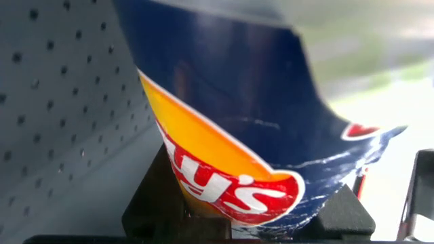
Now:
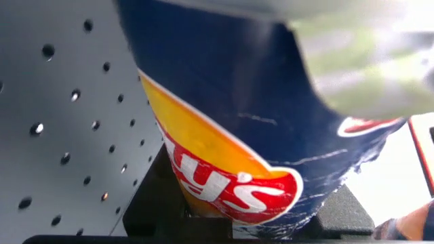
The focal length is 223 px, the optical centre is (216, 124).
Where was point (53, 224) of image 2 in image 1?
[116, 70]
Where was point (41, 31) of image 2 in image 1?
out of view
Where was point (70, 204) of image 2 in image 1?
[125, 66]
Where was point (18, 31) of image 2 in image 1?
out of view
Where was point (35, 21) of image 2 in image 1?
out of view
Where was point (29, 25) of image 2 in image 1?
out of view
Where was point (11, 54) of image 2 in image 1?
out of view
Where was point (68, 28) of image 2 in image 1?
out of view
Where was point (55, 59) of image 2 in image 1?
out of view
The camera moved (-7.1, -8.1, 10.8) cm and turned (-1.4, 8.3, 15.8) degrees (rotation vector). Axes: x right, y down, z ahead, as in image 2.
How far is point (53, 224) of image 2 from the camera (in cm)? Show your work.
In image 1: (116, 70)
Lens distortion: small
Without the rotation = (116, 70) rotated by (1.4, -8.3, -15.8) degrees = (61, 96)
Disparity in y = 96 - 224 = -128 px
Pixels from centre = 96 - 124 = -28 px
Depth = (focal length × move down - pixels from centre × move ahead) / disparity = (223 × (-8.1) - (-28) × 10.8) / (-128) = (-1806.3 - (-302.4)) / (-128) = -1503.9 / (-128) = 11.7 cm
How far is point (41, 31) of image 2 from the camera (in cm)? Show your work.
In image 1: out of view, so can't triangulate
Depth ≈ 8.8 cm
